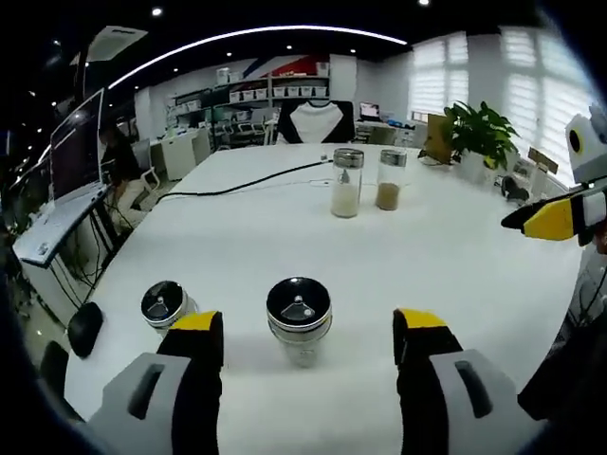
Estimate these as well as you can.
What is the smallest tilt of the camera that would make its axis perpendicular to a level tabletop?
56°
